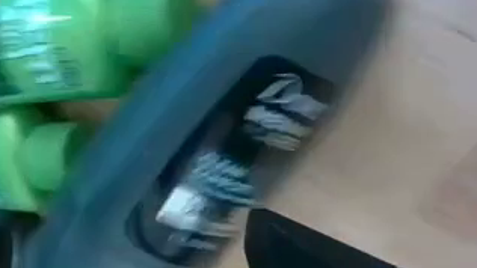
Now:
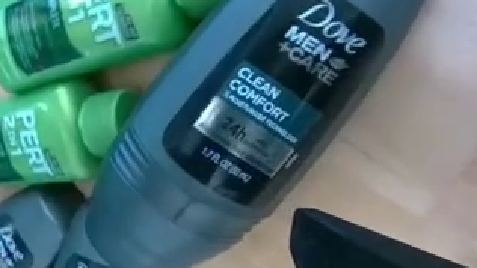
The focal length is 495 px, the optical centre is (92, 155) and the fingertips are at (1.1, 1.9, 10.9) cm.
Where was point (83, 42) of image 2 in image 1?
[23, 80]
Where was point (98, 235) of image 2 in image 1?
out of view
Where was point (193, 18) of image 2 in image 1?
[136, 67]
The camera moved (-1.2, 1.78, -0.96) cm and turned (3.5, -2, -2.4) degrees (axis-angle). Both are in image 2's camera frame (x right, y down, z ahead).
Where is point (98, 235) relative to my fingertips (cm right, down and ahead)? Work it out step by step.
Match in image 1: out of view, so can't triangulate
Estimated depth ≈ 14.7 cm
Right of the camera = (x − centre x) × depth ÷ focal length = (98 − 92) × 14.7 ÷ 495 = 0.2 cm
Down from the camera = (y − centre y) × depth ÷ focal length = (235 − 155) × 14.7 ÷ 495 = 2.4 cm
Offset = (right, down, depth) − fingertips = (0.2, 2.4, 14.7) − (1.1, 1.9, 10.9) = (-0.9, 0.5, 3.8) cm
Between the fingers? no
